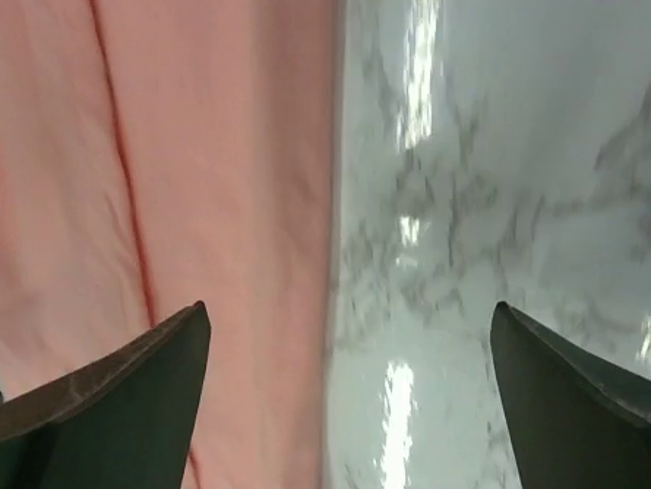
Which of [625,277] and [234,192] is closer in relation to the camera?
[625,277]

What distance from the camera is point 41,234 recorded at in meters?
0.268

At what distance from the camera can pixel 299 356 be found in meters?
0.218

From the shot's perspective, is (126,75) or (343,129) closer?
(343,129)

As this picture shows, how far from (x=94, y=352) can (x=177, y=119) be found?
0.459 ft

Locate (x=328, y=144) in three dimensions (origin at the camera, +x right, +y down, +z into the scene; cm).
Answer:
(0.1, -3.1, 17.6)

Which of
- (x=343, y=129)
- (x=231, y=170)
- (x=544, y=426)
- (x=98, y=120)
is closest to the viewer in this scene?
(x=544, y=426)

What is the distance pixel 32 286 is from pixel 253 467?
0.140 m

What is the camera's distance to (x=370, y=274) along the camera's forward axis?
18.8cm

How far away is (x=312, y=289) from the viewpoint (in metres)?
0.202

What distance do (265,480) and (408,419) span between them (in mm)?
90

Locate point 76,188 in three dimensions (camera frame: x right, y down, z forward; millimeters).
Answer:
(-103, -23, 243)

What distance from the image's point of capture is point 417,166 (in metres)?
0.165

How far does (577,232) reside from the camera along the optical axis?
0.150 meters

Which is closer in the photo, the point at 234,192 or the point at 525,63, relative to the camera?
the point at 525,63

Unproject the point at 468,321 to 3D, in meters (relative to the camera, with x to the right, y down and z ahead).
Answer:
(0.045, 0.024, 0.176)

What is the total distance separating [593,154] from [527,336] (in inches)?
2.12

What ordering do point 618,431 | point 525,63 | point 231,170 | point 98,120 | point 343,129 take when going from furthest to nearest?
point 98,120 → point 231,170 → point 343,129 → point 525,63 → point 618,431

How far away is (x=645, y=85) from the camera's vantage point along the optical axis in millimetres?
129

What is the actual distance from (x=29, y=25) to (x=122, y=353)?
0.539 ft

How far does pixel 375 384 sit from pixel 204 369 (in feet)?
0.255

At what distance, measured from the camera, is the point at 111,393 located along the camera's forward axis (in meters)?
0.093

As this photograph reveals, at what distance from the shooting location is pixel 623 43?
0.420ft
